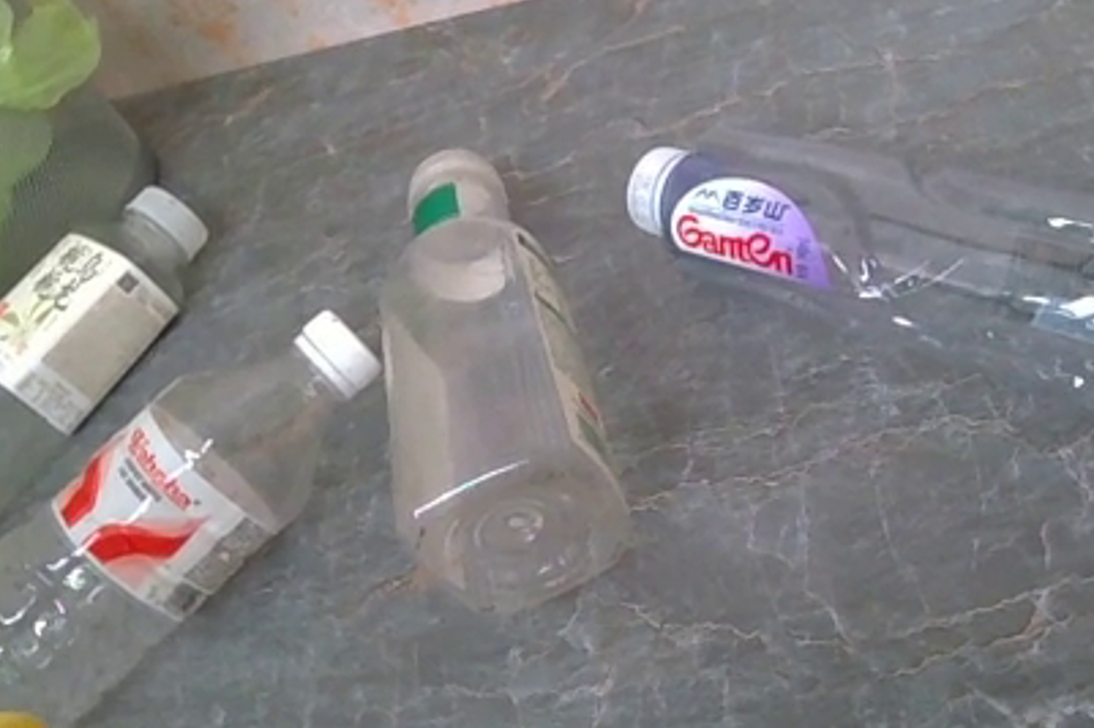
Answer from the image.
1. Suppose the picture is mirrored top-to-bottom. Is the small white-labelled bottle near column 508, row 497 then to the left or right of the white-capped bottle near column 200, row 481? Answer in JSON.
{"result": "right"}
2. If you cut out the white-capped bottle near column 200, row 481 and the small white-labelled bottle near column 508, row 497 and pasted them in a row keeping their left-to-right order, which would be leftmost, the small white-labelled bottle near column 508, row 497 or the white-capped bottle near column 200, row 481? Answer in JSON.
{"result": "the white-capped bottle"}
